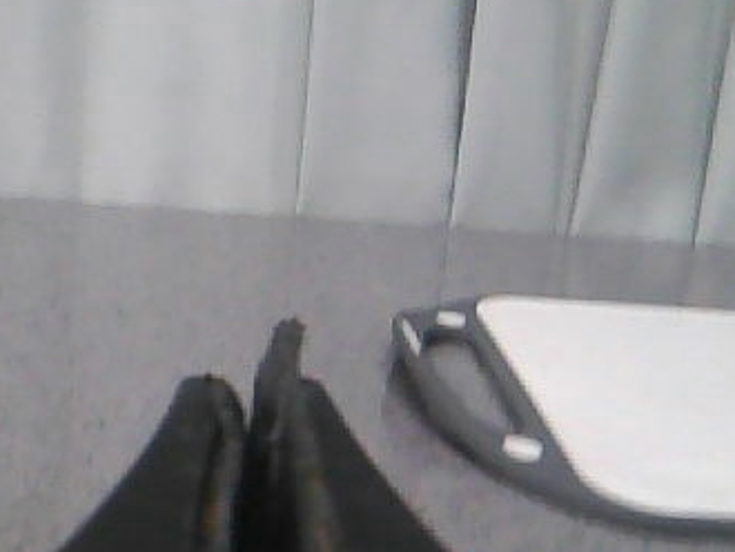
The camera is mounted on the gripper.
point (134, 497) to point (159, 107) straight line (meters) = 0.700
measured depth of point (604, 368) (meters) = 0.555
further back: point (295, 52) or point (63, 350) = point (295, 52)
